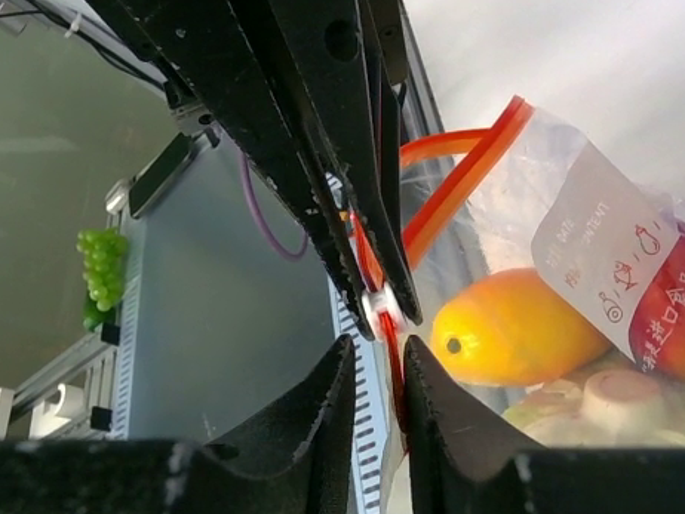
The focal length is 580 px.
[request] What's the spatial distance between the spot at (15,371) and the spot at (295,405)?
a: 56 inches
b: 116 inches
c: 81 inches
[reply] a
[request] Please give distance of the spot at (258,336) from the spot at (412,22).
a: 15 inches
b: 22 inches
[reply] a
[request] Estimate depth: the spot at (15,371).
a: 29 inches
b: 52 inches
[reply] b
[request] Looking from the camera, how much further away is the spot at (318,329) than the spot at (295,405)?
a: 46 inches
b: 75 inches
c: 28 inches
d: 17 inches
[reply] d
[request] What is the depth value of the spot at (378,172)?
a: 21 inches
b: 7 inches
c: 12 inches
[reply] b
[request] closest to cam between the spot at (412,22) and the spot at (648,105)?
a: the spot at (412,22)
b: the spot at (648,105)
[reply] b
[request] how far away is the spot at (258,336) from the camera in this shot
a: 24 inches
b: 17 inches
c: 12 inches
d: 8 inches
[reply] a
